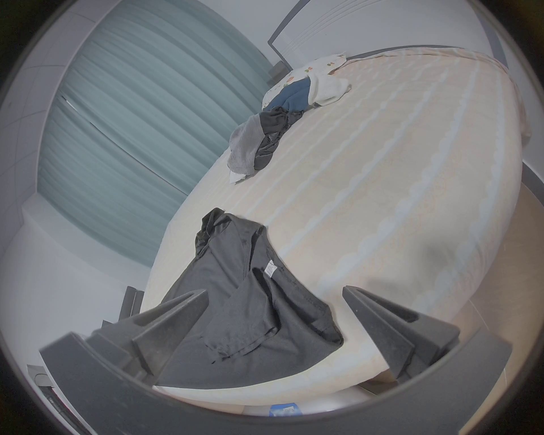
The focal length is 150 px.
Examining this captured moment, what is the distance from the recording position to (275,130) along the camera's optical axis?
438mm

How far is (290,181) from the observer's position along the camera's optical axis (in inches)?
11.33

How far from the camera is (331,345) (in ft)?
0.334

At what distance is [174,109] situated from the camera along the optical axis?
1.062 m

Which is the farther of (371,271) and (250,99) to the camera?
(250,99)

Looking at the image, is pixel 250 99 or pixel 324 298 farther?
pixel 250 99

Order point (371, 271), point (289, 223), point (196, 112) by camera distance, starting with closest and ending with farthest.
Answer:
point (371, 271) → point (289, 223) → point (196, 112)

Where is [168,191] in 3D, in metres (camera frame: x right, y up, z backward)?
(-1.216, 0.307, -1.496)

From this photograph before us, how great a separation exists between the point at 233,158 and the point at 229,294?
34.4 cm

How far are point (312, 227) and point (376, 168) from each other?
4.77 inches

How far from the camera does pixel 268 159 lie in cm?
40.4

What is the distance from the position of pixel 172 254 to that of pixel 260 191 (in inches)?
23.58

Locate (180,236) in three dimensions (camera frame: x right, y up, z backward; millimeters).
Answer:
(-478, -99, -689)

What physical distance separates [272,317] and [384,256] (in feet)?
0.460

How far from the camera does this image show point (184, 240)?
23.29 inches

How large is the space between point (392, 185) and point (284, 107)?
460 mm

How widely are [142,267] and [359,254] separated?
303.9 centimetres

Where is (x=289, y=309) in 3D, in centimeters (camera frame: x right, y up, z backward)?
(2.0, -10.5, -15.1)

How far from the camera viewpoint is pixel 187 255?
467 millimetres

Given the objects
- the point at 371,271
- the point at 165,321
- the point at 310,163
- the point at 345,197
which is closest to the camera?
the point at 165,321

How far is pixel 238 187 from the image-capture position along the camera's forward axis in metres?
0.454

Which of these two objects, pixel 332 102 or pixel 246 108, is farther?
pixel 246 108

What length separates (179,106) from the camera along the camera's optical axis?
1.061 meters
